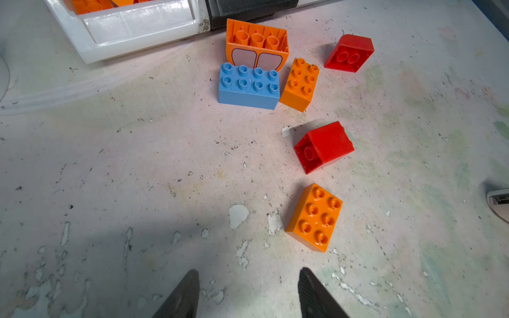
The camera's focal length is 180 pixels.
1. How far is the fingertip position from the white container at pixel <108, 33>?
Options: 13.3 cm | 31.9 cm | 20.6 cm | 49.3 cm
20.6 cm
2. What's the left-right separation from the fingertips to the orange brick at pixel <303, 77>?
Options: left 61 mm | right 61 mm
right 61 mm
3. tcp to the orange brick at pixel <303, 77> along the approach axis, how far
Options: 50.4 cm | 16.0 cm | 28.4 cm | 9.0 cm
16.0 cm
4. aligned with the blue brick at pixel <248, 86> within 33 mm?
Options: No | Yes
No
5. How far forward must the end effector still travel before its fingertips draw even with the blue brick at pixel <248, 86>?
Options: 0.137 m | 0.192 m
0.137 m
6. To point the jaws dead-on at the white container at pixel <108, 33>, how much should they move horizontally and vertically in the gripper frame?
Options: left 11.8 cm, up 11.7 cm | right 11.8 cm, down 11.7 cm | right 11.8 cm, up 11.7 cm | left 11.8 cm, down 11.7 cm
left 11.8 cm, up 11.7 cm
